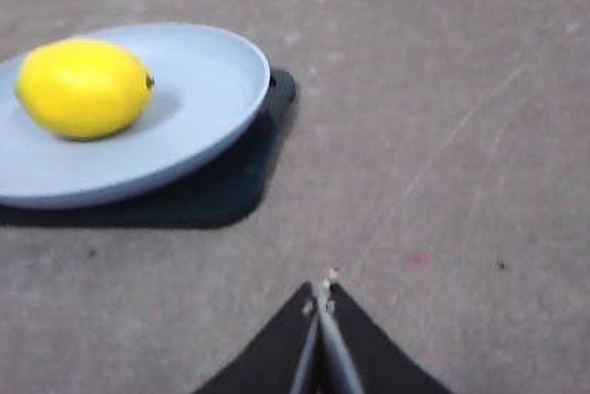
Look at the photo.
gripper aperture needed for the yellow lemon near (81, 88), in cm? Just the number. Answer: 7.4
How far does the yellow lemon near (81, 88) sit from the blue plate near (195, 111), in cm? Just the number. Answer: 7.1
